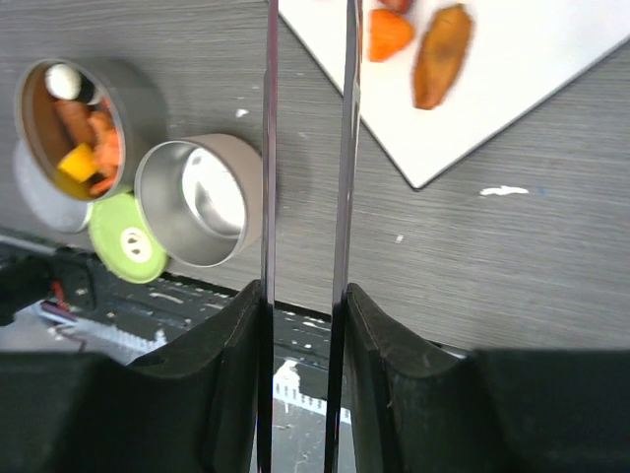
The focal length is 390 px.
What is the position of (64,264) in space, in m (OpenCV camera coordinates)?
(-0.338, 0.032, 0.529)

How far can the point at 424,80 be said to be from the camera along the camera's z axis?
269 mm

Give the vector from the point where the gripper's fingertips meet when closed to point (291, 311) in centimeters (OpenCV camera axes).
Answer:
(-1.7, 5.8, 26.8)

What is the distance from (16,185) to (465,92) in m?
0.565

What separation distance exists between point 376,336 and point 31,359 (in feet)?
0.227

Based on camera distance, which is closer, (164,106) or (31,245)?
(164,106)

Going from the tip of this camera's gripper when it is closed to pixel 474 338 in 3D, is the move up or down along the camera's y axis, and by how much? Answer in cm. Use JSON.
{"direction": "down", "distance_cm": 7.0}

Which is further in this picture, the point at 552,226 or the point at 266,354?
the point at 552,226

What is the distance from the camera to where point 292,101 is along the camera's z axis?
1.098 ft

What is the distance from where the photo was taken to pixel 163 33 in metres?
0.358

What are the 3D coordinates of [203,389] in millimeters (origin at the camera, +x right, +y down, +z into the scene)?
(-18, 25, 64)

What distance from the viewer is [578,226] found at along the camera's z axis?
0.938 ft

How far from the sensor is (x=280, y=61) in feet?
1.073

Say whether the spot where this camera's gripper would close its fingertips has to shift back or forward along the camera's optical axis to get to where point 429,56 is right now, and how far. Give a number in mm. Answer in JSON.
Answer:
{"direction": "forward", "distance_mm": 113}

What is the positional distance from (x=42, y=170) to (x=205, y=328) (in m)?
0.396

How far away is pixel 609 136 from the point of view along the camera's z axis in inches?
10.24

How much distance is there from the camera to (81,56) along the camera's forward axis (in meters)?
0.404

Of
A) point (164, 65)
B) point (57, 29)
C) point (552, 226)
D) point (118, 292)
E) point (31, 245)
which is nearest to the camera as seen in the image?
point (552, 226)

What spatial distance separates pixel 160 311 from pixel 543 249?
43.1 centimetres

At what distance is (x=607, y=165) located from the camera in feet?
0.872

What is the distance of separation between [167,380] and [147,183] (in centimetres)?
34.1

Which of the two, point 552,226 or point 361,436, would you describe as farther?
point 552,226

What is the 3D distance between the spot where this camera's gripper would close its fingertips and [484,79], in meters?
0.212

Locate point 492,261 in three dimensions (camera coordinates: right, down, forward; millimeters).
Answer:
(151, 17, 318)

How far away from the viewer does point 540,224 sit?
295 millimetres

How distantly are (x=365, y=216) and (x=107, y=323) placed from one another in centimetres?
41.6

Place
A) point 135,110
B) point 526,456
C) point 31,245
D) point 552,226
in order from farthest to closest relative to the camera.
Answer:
point 31,245 → point 135,110 → point 552,226 → point 526,456
